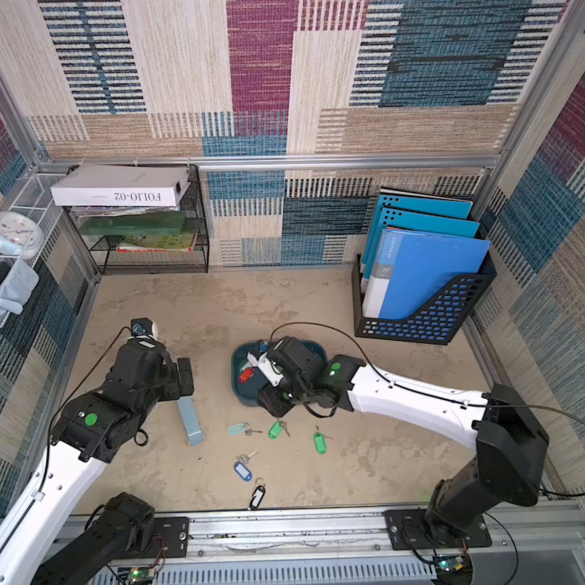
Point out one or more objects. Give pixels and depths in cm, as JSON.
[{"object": "colourful magazine on shelf", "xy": [161, 242], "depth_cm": 102.2}, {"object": "blue clip file folder", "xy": [412, 267], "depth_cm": 89.1}, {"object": "black wire shelf rack", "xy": [120, 240], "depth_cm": 104.3}, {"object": "green book on shelf", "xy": [163, 222], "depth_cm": 102.6}, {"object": "white folio box", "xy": [134, 184], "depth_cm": 83.2}, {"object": "aluminium front rail", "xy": [534, 544], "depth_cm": 73.5}]
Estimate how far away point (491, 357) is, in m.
1.05
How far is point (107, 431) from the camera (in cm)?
45.4
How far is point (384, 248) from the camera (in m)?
0.90
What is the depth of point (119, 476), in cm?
83.1
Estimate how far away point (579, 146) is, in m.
0.75
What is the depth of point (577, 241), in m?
0.76
